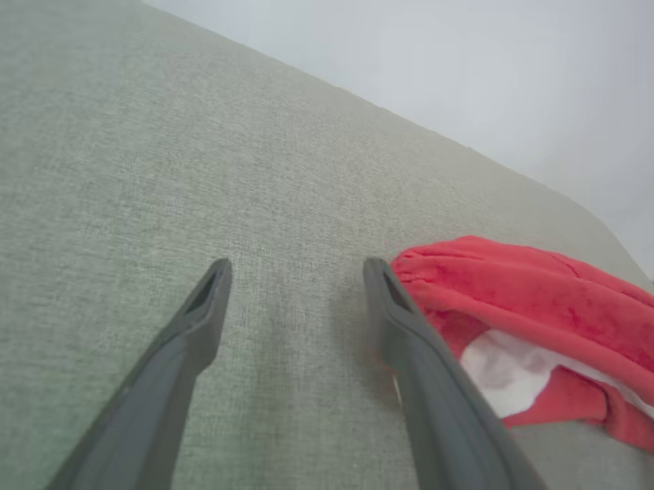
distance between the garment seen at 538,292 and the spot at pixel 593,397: 10.1 cm
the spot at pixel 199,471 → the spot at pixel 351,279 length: 11.7 cm
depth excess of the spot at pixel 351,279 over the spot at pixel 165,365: 12.3 cm
